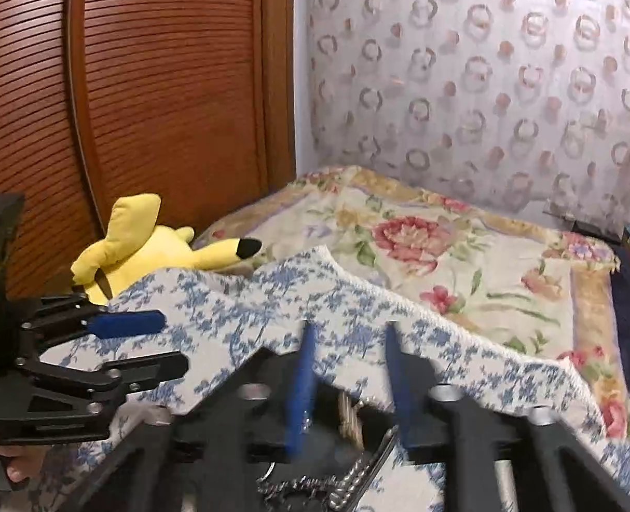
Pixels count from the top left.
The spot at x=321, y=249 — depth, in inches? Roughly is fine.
Around 35 inches

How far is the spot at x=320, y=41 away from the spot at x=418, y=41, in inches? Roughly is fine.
Around 26 inches

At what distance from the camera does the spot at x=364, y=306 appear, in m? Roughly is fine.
Around 0.72 meters

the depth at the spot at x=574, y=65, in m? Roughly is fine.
Around 1.04 meters

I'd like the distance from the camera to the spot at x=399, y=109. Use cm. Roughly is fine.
Around 177 centimeters

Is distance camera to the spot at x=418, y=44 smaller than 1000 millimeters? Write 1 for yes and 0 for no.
0

